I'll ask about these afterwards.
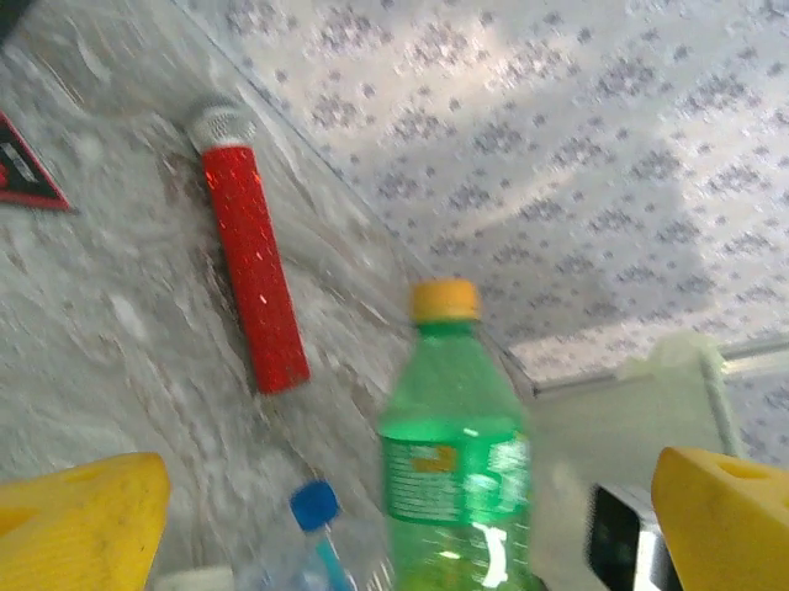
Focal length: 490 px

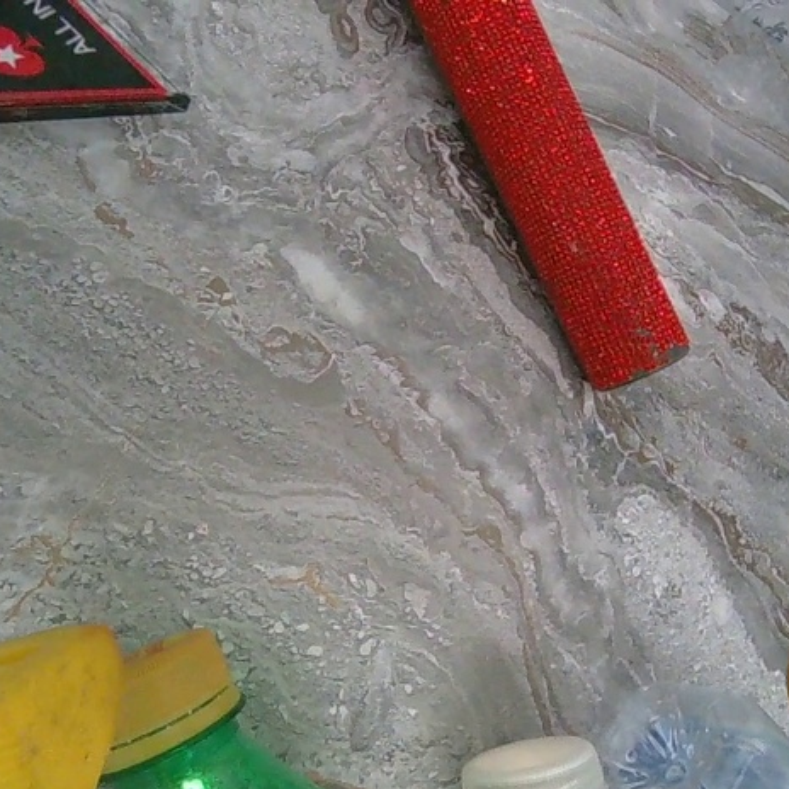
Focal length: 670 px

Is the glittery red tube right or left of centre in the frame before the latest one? Left.
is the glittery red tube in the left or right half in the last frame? Right.
